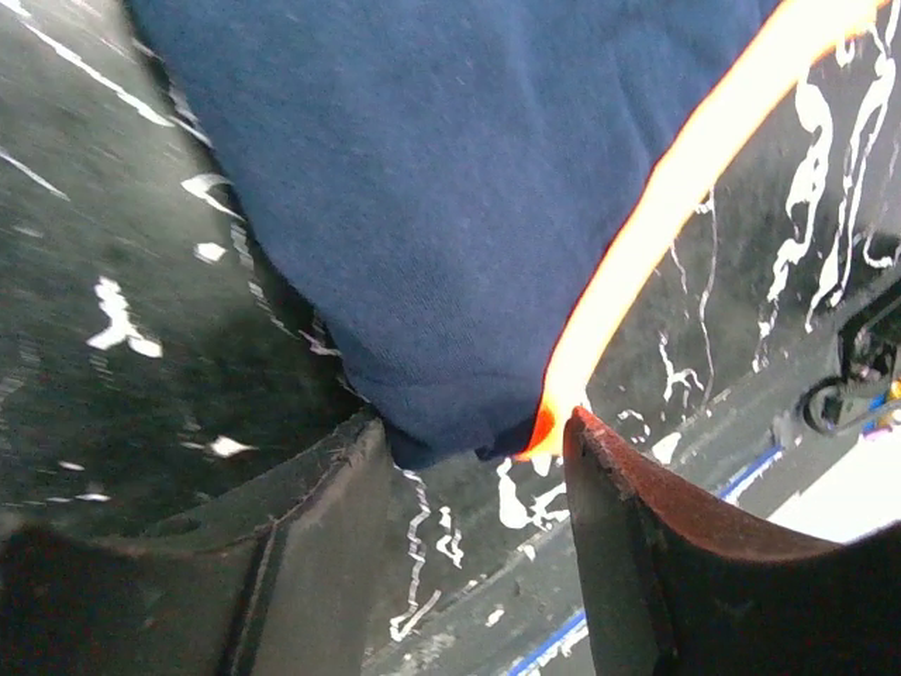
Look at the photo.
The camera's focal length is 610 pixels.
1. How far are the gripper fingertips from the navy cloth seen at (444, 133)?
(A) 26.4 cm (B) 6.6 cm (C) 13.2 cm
B
